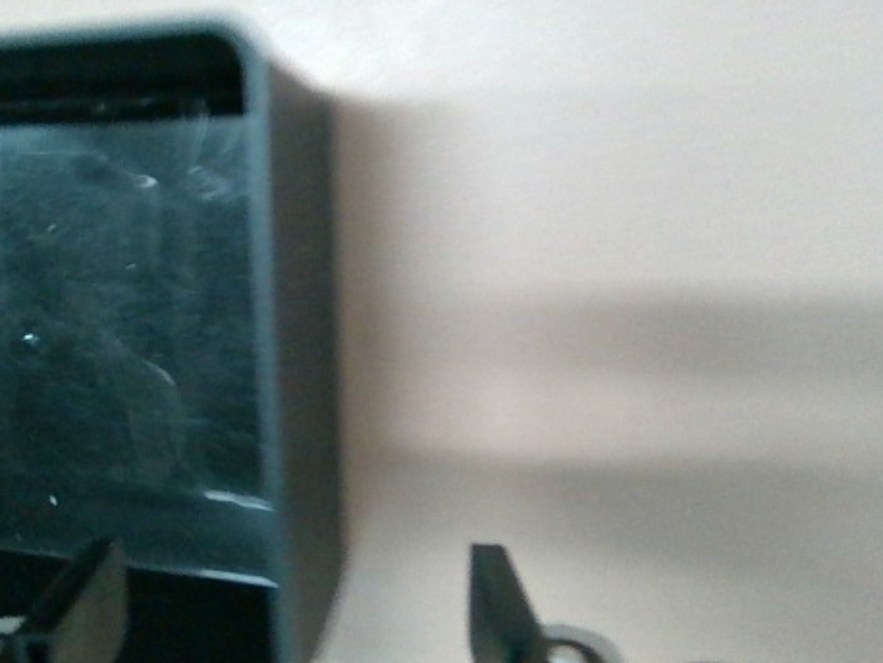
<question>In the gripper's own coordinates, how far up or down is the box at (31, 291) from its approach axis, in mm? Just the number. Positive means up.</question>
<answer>45</answer>
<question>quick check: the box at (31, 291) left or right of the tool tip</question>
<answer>left</answer>
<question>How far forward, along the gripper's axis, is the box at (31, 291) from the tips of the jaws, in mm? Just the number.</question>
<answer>178</answer>
